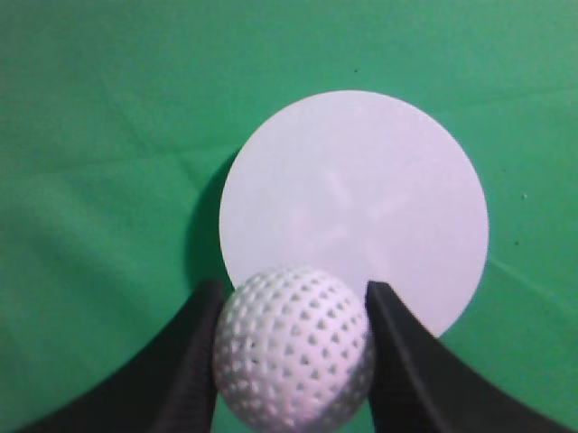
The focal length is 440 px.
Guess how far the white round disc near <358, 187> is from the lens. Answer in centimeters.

19.5 cm

